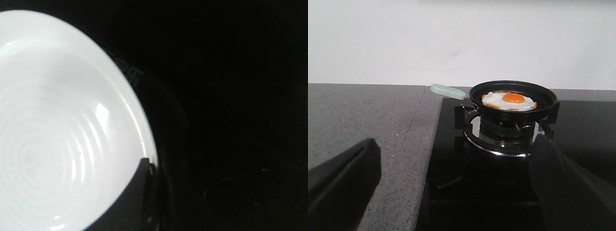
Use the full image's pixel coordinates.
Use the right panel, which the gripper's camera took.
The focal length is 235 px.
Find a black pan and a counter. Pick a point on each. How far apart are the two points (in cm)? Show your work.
Black pan: at (515, 115), depth ~ 38.8 cm
Counter: at (361, 116), depth ~ 55.5 cm
Offset in the image plane ~ 32.2 cm
Depth offset = 55.5 - 38.8 = 16.7 cm
Distance = sqrt(offset in the image plane**2 + depth offset**2) = sqrt(32.2**2 + 16.7**2) = 36.3 cm
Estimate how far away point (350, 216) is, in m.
0.080
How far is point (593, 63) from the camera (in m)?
0.709
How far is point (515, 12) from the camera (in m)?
0.644
